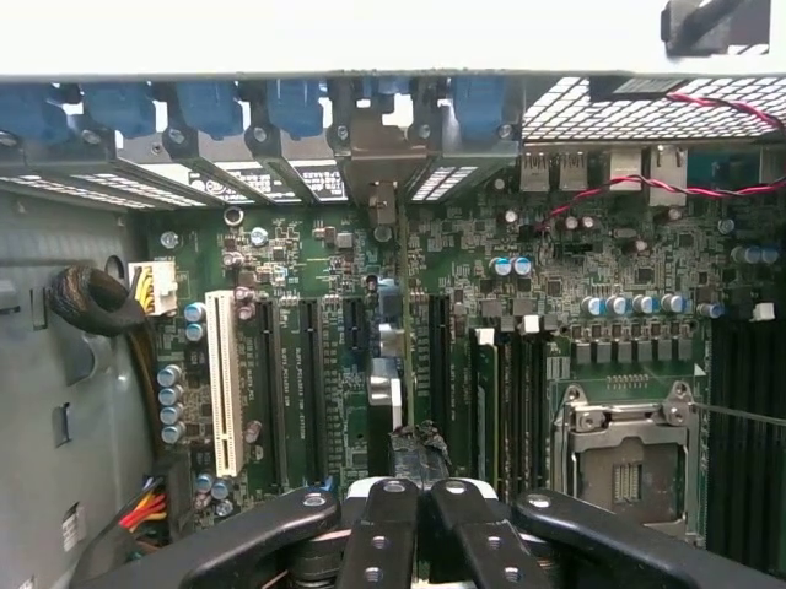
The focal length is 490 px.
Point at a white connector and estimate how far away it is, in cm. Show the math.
Pixel: (219, 301)
Edges: (219, 291), (231, 475)
Span in the image = √((231 - 219)² + (475 - 291)²) = 184 px
Physical span ≈ 8.5 cm
Depth = focal length · physical span / span in the image = 490 · 8.5 / 184 = 22.6 cm
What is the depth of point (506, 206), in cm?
23.1
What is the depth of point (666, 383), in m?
0.243
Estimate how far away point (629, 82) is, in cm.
9.4
